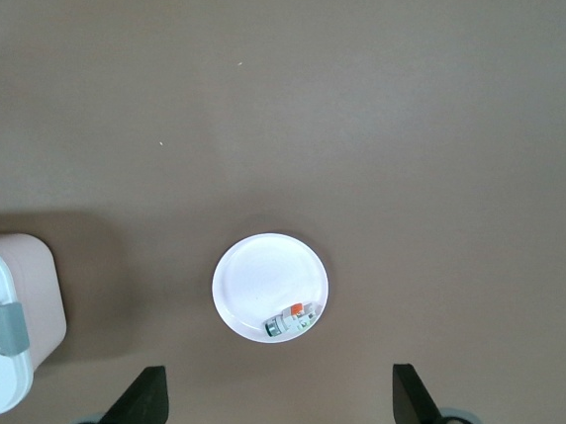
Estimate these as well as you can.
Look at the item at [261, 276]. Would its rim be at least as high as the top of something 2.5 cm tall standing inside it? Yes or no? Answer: No.
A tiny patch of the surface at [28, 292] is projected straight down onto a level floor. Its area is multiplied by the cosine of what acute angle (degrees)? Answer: Around 78°.
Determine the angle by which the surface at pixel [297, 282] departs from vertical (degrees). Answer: Around 88°.
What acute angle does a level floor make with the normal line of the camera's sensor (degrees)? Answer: Around 82°.
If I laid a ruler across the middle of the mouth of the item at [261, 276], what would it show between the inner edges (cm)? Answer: Around 16.9 cm.
